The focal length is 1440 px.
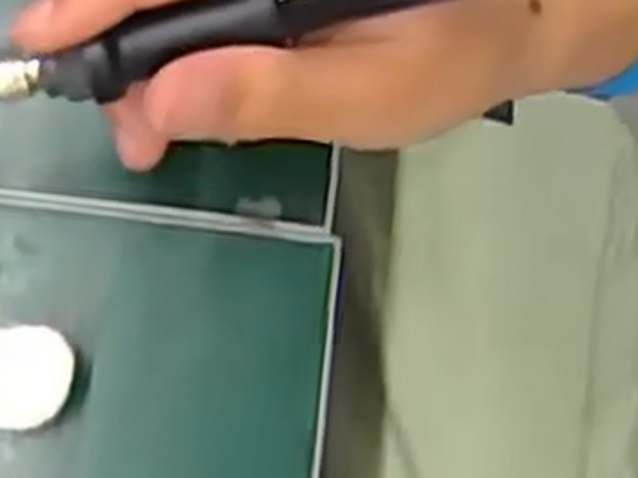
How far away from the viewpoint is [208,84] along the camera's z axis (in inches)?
12.29

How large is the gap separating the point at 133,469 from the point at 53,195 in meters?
0.077

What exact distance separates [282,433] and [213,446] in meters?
0.019

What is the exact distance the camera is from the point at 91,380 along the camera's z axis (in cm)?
38.5

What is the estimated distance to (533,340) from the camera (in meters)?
0.650

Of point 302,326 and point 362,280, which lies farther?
point 362,280

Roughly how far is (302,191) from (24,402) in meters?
0.095

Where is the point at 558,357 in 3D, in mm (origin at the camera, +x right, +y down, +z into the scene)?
(103, 51, 653)

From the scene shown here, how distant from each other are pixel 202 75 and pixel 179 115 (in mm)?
10

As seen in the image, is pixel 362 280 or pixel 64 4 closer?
pixel 64 4

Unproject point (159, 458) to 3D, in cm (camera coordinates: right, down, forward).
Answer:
(-4.3, 5.8, 38.6)

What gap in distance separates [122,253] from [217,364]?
0.129 feet

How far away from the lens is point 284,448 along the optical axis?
1.290ft

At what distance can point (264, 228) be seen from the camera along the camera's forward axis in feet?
1.295

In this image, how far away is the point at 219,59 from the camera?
313 millimetres

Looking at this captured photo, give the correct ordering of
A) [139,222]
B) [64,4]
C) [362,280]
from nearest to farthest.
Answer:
[64,4] < [139,222] < [362,280]

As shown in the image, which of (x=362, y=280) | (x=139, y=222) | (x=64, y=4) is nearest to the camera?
(x=64, y=4)

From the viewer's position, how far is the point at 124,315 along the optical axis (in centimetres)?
38.8

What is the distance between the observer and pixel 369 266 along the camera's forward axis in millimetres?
562

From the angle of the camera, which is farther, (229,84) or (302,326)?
(302,326)

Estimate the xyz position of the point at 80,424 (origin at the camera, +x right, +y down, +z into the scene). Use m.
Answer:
(-0.063, 0.049, 0.383)

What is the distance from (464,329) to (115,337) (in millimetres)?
282

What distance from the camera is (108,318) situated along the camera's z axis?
0.387m
